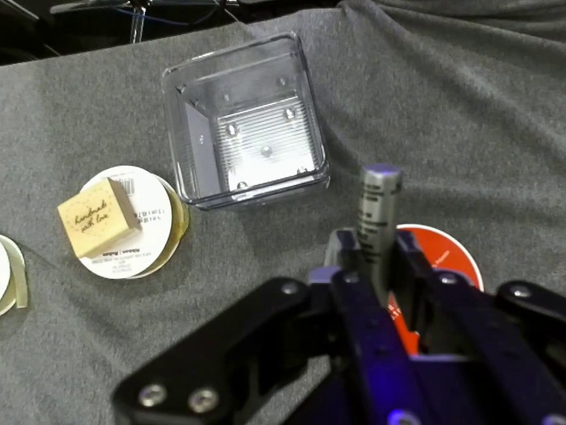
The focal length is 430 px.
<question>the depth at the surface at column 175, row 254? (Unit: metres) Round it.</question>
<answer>0.39 m</answer>
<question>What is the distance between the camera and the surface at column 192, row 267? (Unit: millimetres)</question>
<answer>387 mm</answer>
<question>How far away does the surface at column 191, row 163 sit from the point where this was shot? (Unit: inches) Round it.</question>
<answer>12 in</answer>
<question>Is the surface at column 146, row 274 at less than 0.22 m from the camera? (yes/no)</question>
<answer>no</answer>
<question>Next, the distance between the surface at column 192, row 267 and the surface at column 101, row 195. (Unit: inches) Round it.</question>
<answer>4 in</answer>
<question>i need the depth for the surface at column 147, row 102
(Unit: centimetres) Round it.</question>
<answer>42 cm</answer>
